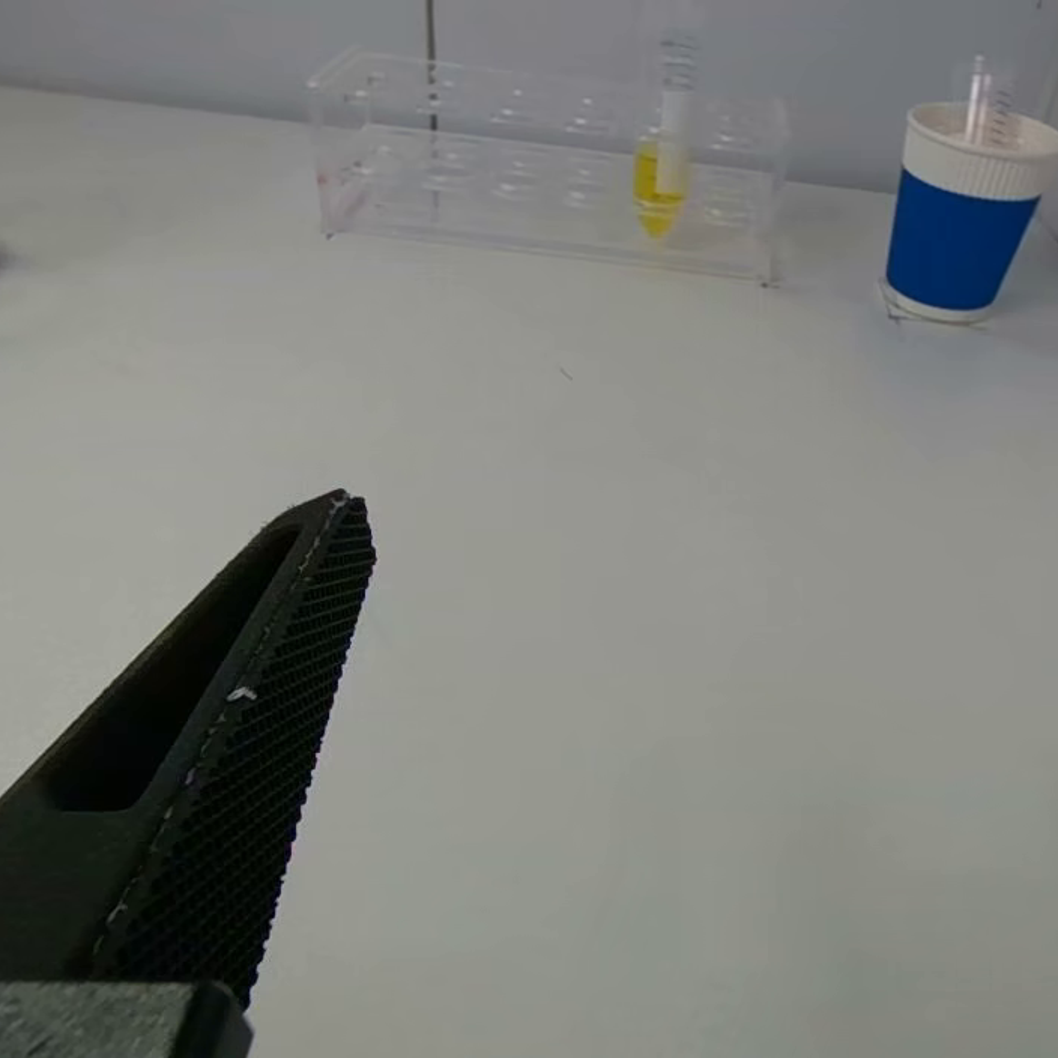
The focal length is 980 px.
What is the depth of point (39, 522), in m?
0.312
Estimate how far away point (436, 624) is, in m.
0.298
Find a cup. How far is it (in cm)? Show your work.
Location: (974, 185)
Edge pixels: (949, 322), (985, 141)
Apparent size = sqrt((985 - 949)**2 + (322 - 141)**2) = 185 px
True size ~ 9.1 cm
Depth = focal length * true size / apparent size = 980 * 9.1 / 185 = 48.2 cm
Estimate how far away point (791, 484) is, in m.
0.378
